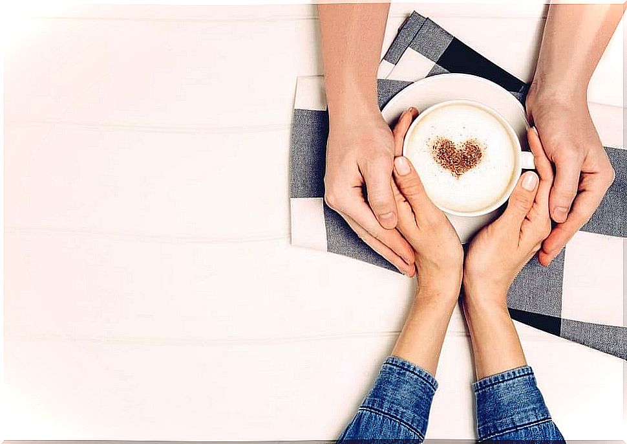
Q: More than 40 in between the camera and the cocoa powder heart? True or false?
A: False
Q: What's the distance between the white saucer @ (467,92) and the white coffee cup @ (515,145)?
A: 3.1 in
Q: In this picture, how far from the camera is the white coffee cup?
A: 32.3 in
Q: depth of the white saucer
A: 34.1 in
